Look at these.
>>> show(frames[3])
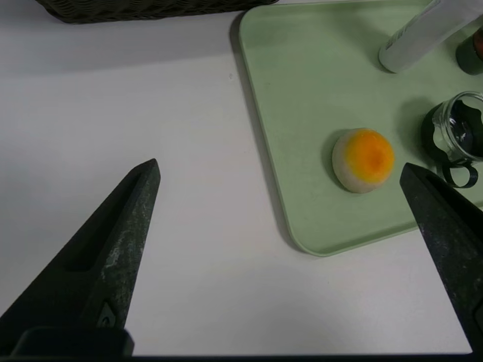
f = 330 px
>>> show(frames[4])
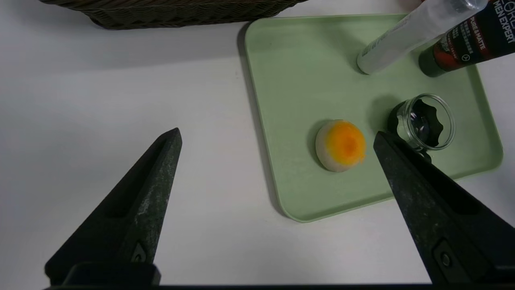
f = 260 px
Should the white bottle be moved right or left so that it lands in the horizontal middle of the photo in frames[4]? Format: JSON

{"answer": "left"}

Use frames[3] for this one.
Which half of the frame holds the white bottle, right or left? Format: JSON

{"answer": "right"}

